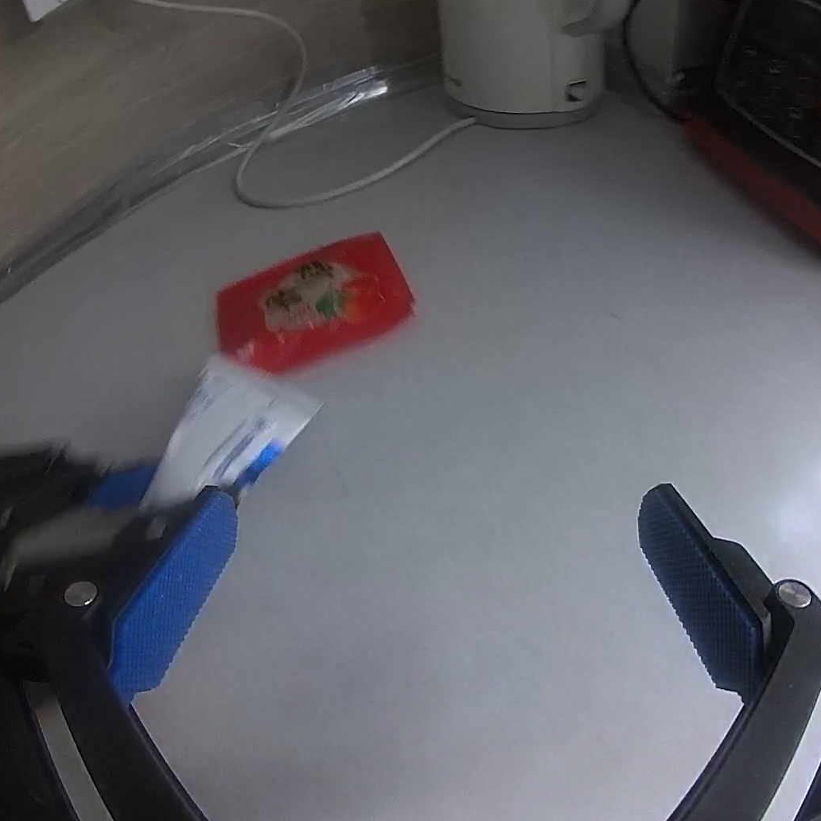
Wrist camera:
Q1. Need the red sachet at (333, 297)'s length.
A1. 0.112 m

